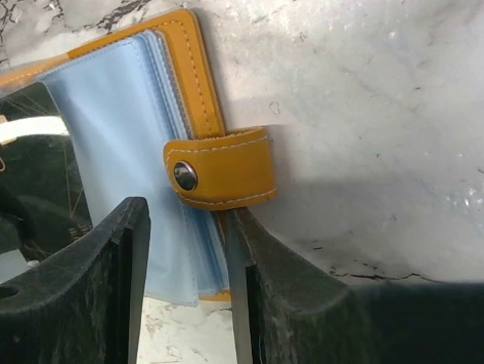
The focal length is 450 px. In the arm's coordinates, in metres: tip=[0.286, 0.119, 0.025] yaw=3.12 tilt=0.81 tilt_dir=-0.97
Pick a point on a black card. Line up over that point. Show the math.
Black card: at (9, 138)
Where the gripper would land: (188, 206)
Error right in the picture ≈ -0.077 m
Error up in the picture ≈ 0.017 m
Picture right, in the arm's axes = (cos(yaw), sin(yaw)) = (cos(3.12), sin(3.12)) = (-1.000, 0.022)
Picture up, in the arm's axes = (-sin(yaw), cos(yaw)) = (-0.022, -1.000)
Move = error right × picture right + error up × picture up = -0.077 × (-1.000, 0.022) + 0.017 × (-0.022, -1.000) = (0.077, -0.019) m
New position = tip + move = (0.286, 0.119) + (0.077, -0.019) = (0.363, 0.100) m
Length of the move = √(0.077² + (-0.019)²) = 0.079 m
Lined up to begin with (within 0.02 m)? 0.079 ≥ 0.02, so no
